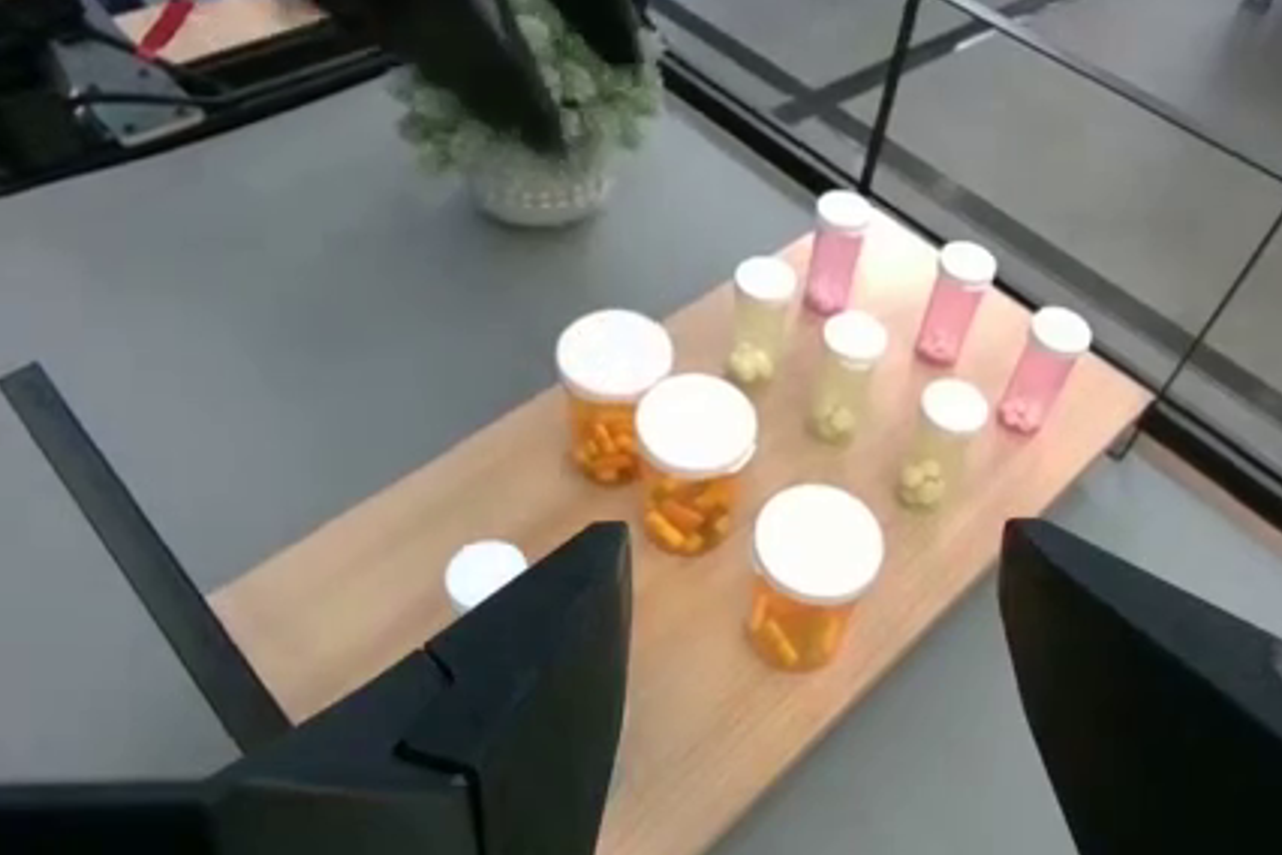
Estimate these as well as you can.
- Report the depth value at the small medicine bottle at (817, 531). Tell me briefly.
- The small medicine bottle at (817, 531) lies at roughly 34.0 cm from the camera.
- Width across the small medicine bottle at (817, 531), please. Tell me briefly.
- Measured across, the small medicine bottle at (817, 531) comes to 3.8 cm.
